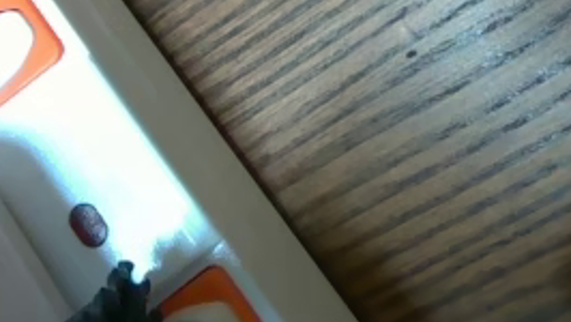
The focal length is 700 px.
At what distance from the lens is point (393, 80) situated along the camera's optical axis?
108mm

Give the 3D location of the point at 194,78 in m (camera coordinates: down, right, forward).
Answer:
(-0.015, -0.015, 0.123)

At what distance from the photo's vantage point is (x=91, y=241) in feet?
0.35

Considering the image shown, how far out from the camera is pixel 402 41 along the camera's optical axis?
0.11 meters

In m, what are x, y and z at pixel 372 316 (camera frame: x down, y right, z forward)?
(0.025, 0.015, 0.118)

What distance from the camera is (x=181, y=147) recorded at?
0.359ft

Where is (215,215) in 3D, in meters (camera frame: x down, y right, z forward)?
(0.008, -0.010, 0.106)

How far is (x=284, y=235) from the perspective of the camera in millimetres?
116

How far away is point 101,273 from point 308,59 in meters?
0.04

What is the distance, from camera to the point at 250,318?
0.10 metres

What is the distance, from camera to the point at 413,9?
0.10m

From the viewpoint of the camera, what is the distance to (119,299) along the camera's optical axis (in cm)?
9.2

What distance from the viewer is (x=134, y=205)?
0.11m

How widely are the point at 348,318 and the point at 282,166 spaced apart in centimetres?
2.7

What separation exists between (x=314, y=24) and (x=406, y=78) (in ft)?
0.06

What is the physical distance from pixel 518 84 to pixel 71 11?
0.225 ft

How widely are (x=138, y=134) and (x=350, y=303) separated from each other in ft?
0.15

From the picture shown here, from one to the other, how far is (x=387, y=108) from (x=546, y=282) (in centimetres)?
3.6
